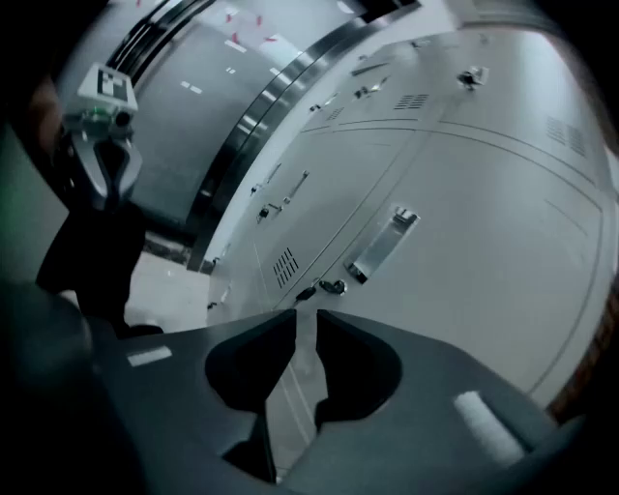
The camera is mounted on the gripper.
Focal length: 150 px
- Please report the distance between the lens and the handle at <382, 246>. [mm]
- 181 mm
